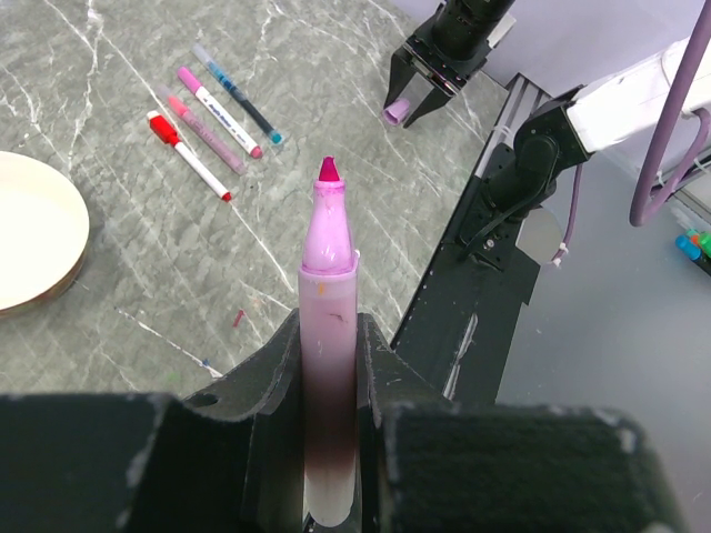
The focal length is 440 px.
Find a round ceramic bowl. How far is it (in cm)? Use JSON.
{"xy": [42, 208], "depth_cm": 31.6}
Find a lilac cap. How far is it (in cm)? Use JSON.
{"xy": [186, 77], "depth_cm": 44.4}
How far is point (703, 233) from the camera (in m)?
0.674
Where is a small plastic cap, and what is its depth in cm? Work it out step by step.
Pixel: (396, 111)
Opposite edges: (385, 121), (409, 102)
Apparent size = √((409 − 385)² + (121 − 102)²) = 31 px
Physical size ≈ 3.6 cm
Distance from the camera = focal length × physical size ÷ apparent size = 440 × 3.6 ÷ 31 = 51.1 cm
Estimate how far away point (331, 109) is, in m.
0.514
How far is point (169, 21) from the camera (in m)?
0.476
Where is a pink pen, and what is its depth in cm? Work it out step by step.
Pixel: (329, 263)
Opposite edges: (301, 342), (355, 342)
Apparent size = 355 − 301 = 54 px
Physical size ≈ 1.3 cm
Distance from the camera = focal length × physical size ÷ apparent size = 440 × 1.3 ÷ 54 = 10.6 cm
